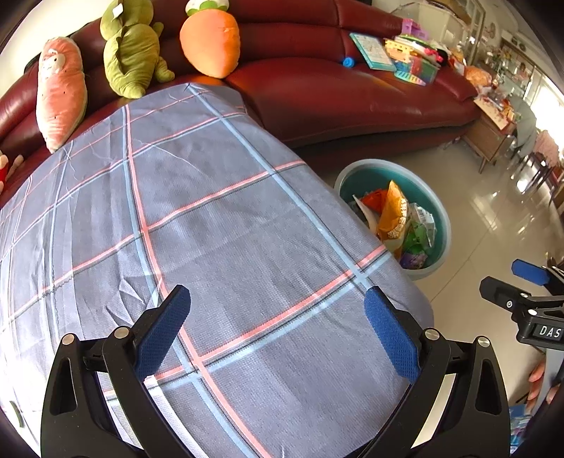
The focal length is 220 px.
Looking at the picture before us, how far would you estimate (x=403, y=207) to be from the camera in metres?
0.279

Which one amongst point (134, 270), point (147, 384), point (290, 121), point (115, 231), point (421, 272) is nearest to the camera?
point (147, 384)

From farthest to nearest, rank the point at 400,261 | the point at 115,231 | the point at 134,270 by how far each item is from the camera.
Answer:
the point at 400,261 → the point at 115,231 → the point at 134,270

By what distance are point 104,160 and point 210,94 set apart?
257 mm

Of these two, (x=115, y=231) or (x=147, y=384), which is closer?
(x=147, y=384)

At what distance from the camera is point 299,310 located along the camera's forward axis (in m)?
0.176

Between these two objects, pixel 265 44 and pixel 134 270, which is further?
pixel 265 44

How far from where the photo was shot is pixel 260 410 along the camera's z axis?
129 millimetres

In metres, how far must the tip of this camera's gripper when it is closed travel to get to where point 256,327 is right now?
0.061

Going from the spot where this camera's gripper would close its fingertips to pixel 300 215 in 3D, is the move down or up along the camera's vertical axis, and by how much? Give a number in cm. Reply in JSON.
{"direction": "up", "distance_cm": 4.9}

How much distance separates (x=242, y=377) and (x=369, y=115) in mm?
747

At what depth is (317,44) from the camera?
802mm

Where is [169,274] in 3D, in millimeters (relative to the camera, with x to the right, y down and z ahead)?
(-101, 43, 186)

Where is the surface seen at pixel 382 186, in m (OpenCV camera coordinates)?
(0.223, -0.090, 0.406)

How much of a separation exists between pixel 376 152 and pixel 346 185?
22.54 inches

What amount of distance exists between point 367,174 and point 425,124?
0.713 meters

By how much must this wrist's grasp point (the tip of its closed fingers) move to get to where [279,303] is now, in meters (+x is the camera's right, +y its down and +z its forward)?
(0.003, 0.028, 0.048)

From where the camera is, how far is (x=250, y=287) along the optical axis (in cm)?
18.5

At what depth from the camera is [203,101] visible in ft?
1.217

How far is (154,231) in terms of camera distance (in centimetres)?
21.0

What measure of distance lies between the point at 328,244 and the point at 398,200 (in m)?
0.167

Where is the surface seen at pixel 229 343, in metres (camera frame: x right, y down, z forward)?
(-0.038, 0.094, 0.158)

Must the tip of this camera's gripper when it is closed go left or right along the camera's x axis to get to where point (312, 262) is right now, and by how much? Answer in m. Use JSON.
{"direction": "right", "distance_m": 0.035}

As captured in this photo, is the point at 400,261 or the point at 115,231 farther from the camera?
the point at 400,261

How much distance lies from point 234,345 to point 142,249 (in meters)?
0.136

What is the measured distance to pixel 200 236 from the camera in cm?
21.0

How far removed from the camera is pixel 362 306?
178 mm
